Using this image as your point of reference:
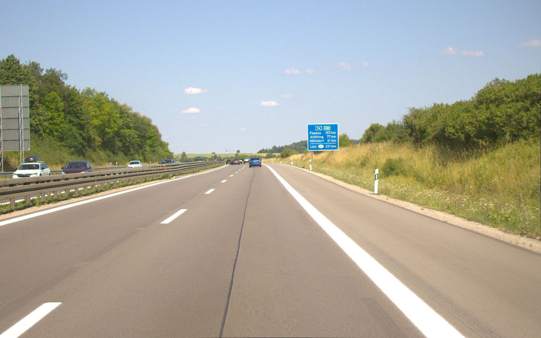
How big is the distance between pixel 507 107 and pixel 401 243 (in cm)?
2380

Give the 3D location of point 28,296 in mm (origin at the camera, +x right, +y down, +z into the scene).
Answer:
(-2539, 1375, 10214)

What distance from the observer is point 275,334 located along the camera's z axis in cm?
829

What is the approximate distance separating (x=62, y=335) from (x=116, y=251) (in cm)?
692

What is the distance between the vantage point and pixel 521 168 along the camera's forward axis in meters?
32.0

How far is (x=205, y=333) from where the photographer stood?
8342 mm

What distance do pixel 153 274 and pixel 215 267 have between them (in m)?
1.16

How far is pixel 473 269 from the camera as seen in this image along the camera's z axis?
42.7 ft

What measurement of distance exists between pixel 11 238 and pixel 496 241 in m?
8.84

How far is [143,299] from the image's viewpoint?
401 inches

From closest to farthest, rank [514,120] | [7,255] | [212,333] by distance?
[212,333], [7,255], [514,120]

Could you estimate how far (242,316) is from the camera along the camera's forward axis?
913cm

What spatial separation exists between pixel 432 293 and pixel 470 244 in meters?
6.27

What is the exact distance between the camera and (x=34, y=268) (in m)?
13.1

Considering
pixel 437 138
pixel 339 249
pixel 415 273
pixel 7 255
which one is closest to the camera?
pixel 415 273

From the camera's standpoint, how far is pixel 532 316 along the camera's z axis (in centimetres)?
925

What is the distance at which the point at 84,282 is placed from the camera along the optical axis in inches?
455

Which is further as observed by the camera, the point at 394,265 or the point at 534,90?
the point at 534,90

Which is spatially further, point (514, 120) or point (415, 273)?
point (514, 120)

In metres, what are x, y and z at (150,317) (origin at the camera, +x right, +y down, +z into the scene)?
(-1.11, 1.41, 9.01)

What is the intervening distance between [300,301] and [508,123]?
29918mm

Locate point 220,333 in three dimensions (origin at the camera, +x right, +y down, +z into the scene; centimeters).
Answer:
(-41, 142, 818)

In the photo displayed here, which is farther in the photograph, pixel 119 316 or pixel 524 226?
pixel 524 226
